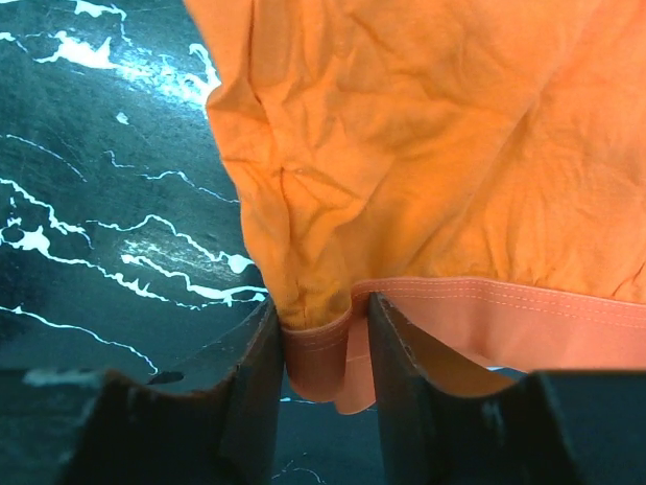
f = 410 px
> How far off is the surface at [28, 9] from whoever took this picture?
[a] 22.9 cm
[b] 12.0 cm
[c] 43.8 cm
b
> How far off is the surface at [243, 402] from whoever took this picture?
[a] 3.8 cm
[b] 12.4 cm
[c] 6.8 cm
c
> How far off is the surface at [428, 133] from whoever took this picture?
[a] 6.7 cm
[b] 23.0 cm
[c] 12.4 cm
c
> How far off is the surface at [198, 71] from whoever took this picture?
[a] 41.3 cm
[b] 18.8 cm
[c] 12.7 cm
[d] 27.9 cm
c
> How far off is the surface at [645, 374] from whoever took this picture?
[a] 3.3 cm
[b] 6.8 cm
a
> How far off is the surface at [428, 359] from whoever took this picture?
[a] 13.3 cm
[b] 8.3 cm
b
